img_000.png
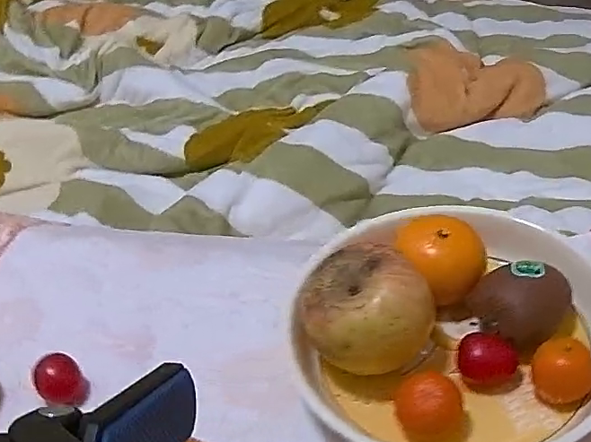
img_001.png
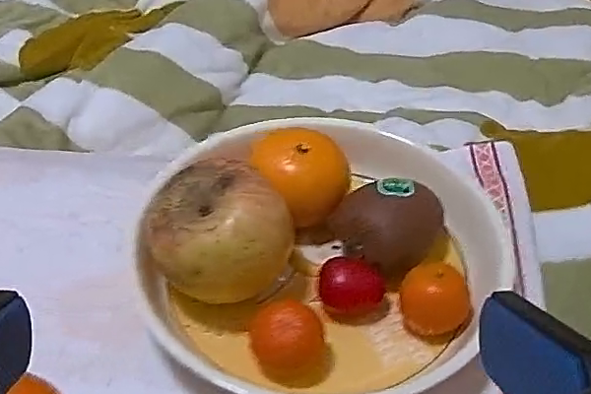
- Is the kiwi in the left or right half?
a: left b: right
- b: right
